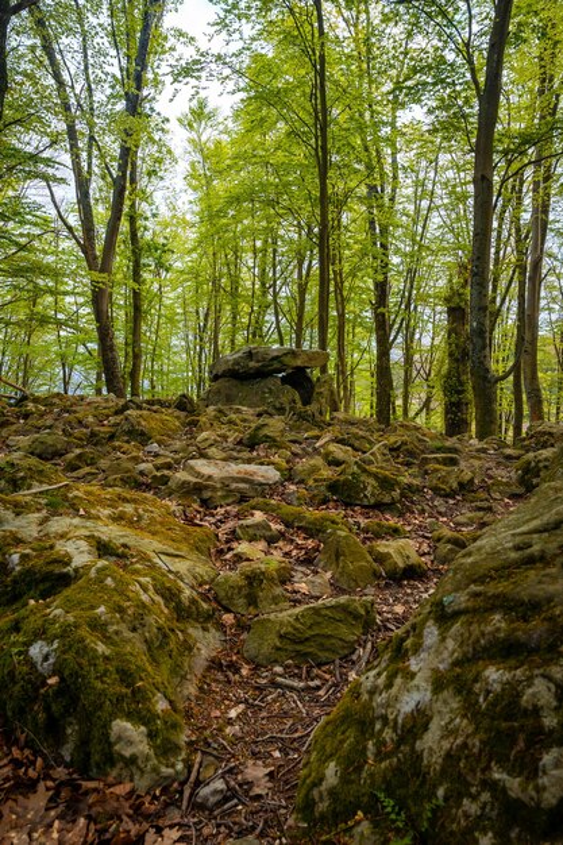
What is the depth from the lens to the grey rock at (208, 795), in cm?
194.1
